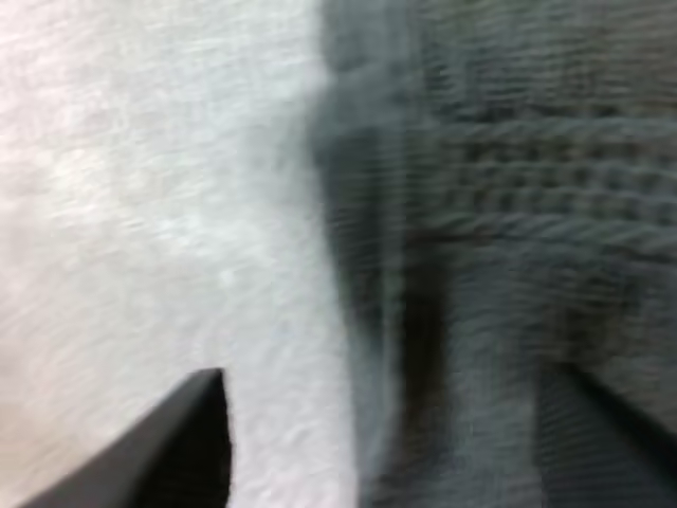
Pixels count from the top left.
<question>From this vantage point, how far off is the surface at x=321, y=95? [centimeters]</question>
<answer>approximately 16.8 cm</answer>
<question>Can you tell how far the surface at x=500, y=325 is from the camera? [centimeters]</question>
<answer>approximately 13.1 cm</answer>
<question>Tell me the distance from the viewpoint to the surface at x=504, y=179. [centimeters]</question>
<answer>approximately 12.1 cm</answer>
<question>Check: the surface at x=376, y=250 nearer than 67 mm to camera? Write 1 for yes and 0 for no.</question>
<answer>0</answer>
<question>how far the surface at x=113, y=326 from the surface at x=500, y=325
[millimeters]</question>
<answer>approximately 193 mm</answer>
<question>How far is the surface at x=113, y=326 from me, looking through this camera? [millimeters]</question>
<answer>approximately 274 mm</answer>
